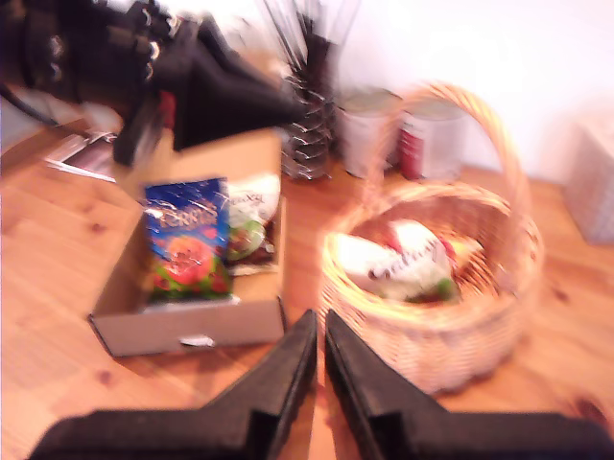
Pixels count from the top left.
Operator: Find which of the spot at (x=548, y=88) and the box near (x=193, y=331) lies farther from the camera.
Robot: The spot at (x=548, y=88), it's more distant.
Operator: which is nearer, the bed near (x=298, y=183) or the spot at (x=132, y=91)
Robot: I can't answer that: there isn't a bed in the photo.
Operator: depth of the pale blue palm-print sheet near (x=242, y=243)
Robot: I can't see the pale blue palm-print sheet here.
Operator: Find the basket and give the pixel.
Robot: (x=460, y=359)
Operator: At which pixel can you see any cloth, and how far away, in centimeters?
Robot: This photo doesn't show any cloth.
